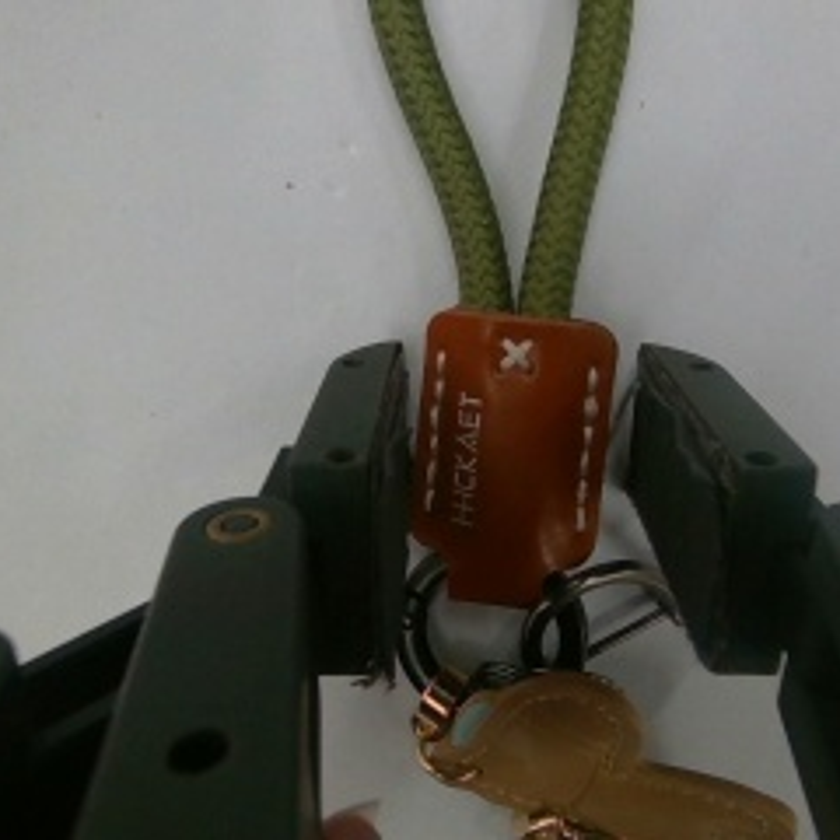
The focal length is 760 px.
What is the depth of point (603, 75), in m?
0.099
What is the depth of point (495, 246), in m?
0.098
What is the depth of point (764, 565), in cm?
7.5
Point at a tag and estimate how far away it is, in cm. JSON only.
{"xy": [516, 383], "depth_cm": 8.8}
